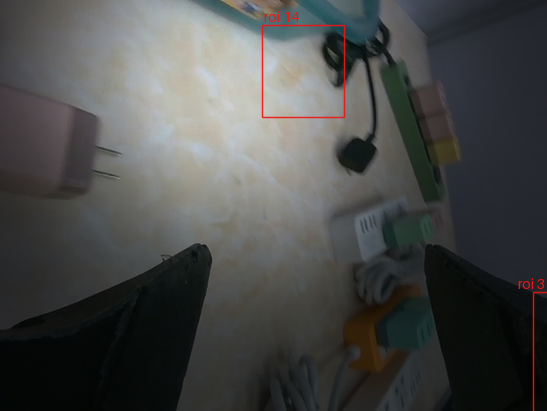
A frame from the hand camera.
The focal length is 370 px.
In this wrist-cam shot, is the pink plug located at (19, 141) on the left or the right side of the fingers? left
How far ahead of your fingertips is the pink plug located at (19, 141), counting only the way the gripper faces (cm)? 3 centimetres
